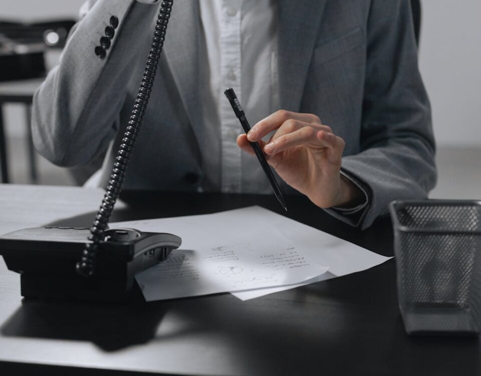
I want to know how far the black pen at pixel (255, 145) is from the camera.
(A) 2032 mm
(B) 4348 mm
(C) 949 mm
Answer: C
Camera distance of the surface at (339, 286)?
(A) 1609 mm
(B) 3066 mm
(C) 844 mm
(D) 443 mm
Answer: C
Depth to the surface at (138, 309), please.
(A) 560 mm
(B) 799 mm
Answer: B
